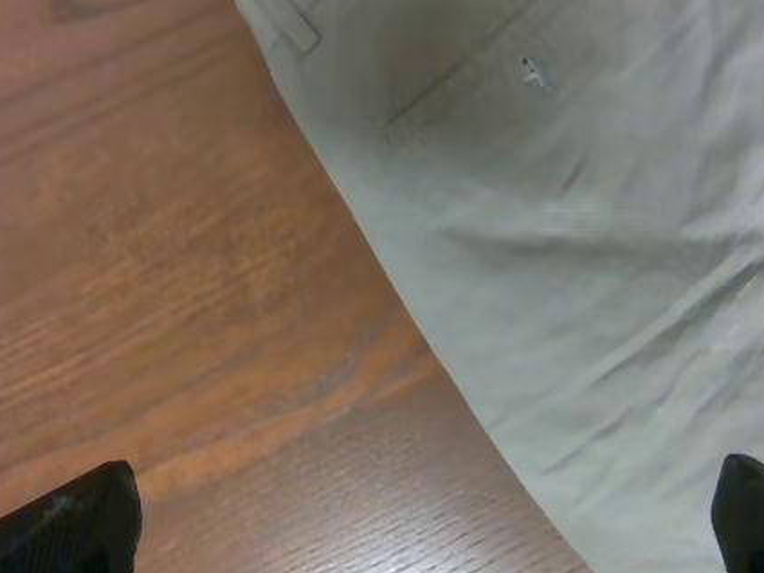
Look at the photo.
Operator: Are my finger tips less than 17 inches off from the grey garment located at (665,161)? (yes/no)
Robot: yes
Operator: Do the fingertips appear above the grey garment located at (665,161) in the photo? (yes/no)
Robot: no
